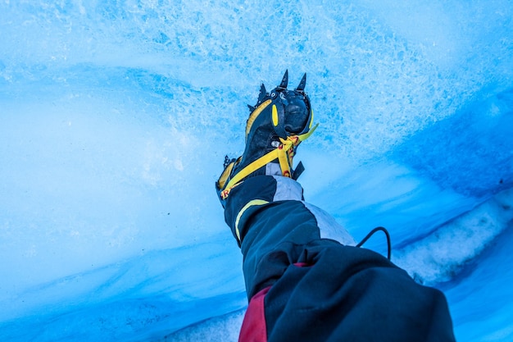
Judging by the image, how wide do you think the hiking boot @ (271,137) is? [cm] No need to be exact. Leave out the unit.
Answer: 14
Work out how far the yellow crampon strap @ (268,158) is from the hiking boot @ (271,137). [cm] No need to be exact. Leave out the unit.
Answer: 5
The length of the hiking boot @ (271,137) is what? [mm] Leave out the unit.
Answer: 298
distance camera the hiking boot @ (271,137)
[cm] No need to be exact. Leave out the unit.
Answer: 95
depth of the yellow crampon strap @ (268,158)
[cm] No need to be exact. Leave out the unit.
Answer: 93
